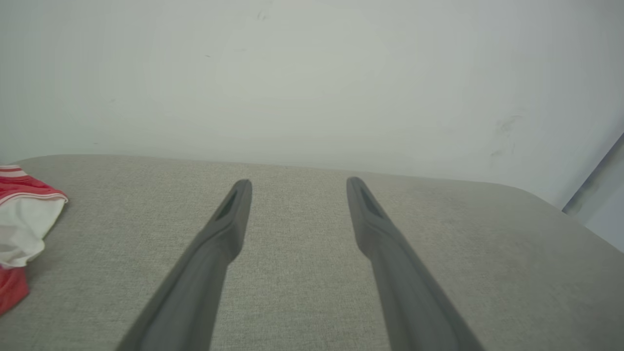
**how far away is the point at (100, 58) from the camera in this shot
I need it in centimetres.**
Around 47.4 cm

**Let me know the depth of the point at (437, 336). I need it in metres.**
Around 0.049 m

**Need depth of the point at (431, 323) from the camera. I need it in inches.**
Around 2.0 in

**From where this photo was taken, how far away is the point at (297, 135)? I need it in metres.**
Around 0.616 m

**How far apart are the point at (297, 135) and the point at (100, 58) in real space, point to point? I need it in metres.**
Around 0.448 m

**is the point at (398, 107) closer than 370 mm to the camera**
No

